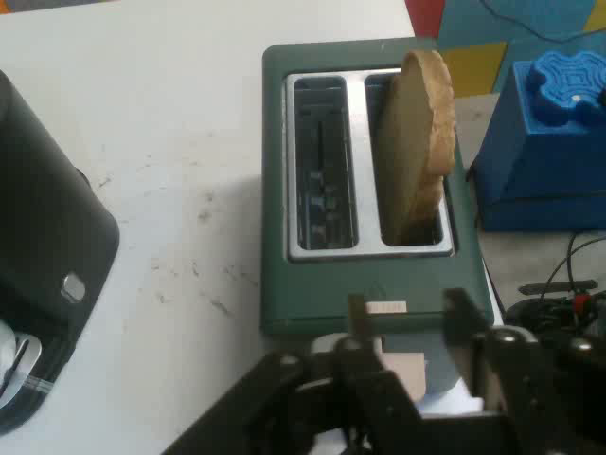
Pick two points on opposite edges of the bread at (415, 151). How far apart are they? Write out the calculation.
Actual size ≈ 10.3 cm
Endpoints: (412, 225), (420, 49)
Size in pixels = sqrt((420 - 412)^2 + (225 - 49)^2) = 176 px
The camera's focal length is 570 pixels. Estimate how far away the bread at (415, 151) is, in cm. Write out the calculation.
Distance = focal length * actual size / size in pixels = 570 * 10.3 / 176 = 33.4 cm
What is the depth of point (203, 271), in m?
0.490
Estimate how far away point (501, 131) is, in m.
1.023
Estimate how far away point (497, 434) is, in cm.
10.7
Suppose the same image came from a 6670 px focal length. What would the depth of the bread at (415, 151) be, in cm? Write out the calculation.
Distance = focal length * actual size / size in pixels = 6670 * 10.3 / 176 = 390.3 cm
